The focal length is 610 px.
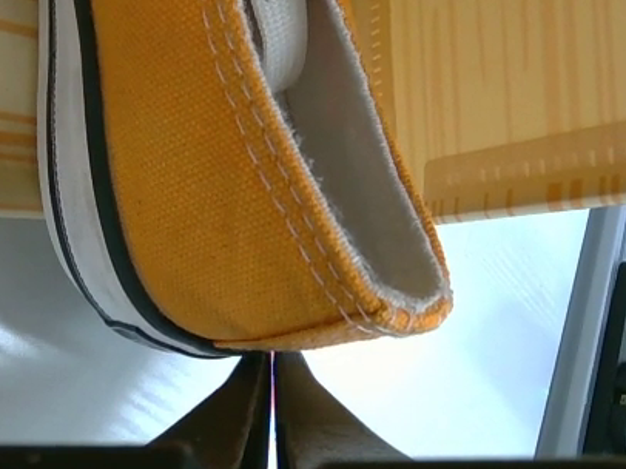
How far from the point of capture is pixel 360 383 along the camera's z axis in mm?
215

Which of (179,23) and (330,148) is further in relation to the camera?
(330,148)

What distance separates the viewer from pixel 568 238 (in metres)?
0.362

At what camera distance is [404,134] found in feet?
0.549

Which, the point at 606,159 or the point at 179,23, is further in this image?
the point at 606,159

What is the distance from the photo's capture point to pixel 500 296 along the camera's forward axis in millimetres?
296

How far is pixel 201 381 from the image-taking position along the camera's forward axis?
6.51 inches

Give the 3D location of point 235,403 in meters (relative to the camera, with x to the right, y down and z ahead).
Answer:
(-0.013, 0.027, 0.096)

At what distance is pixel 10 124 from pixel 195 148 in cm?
5.7

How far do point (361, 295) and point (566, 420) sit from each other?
29.4 cm

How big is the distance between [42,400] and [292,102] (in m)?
0.087

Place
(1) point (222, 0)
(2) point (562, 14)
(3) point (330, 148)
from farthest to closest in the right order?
(2) point (562, 14) → (3) point (330, 148) → (1) point (222, 0)

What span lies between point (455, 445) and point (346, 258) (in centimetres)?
19.2

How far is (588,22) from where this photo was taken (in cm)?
13.9

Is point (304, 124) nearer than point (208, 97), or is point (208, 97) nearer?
point (208, 97)

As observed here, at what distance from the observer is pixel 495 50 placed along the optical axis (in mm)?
153

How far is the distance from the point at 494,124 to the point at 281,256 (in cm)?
7.9

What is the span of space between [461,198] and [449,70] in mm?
34

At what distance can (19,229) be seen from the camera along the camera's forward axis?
133 millimetres

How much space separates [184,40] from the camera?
0.099 m

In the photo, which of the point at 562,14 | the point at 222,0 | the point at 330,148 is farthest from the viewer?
the point at 562,14

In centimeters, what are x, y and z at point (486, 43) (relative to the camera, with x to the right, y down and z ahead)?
(4.3, -4.7, 15.5)

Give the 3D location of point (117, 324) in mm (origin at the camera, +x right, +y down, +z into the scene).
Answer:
(-40, 19, 121)
